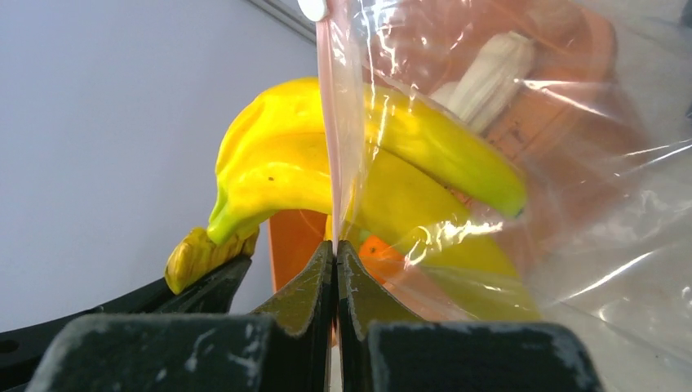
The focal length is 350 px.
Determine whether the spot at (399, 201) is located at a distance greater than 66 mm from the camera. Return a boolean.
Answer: True
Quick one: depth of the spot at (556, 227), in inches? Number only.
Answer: 13.0
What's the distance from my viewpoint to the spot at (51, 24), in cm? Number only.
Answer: 59.7
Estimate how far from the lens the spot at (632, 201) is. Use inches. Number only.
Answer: 11.9
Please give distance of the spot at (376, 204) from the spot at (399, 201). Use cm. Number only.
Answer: 1.0
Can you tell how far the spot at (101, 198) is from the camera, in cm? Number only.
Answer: 63.7
